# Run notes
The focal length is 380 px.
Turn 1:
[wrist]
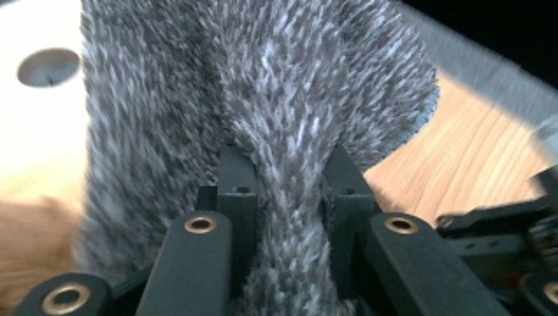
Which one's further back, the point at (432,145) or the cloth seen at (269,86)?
The point at (432,145)
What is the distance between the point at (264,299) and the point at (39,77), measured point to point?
28.2 centimeters
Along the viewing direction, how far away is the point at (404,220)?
7.9 centimeters
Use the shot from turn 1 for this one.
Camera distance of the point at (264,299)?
8.0 centimeters
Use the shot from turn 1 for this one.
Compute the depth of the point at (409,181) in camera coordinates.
28.0 centimeters
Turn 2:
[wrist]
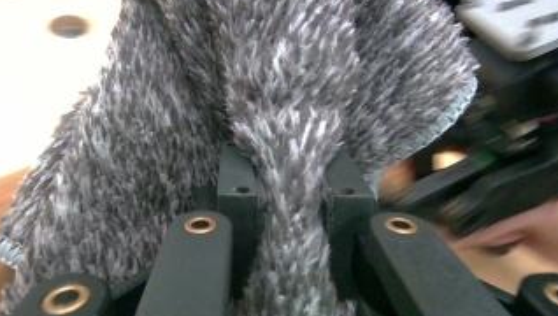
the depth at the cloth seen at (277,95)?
9.0 centimeters
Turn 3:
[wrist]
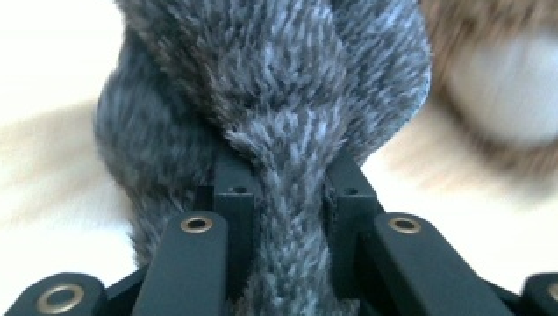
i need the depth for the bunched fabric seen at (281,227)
8.2 centimeters
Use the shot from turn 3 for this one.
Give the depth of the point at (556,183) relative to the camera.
17.0 centimeters
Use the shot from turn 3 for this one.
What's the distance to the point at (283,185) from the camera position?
8.5 centimeters
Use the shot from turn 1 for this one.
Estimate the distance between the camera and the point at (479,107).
33.3 centimeters
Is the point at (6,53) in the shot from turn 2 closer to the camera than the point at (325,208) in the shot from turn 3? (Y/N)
N
